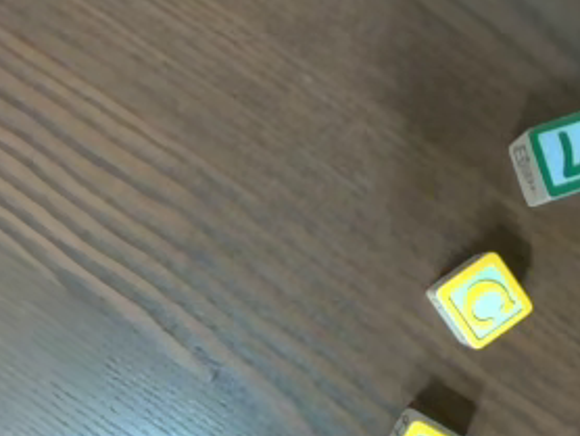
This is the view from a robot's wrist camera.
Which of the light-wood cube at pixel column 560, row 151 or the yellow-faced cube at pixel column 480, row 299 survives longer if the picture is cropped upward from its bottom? The light-wood cube.
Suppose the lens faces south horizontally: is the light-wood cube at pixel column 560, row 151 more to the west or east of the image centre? West.
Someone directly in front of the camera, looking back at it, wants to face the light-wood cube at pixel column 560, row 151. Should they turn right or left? Left.
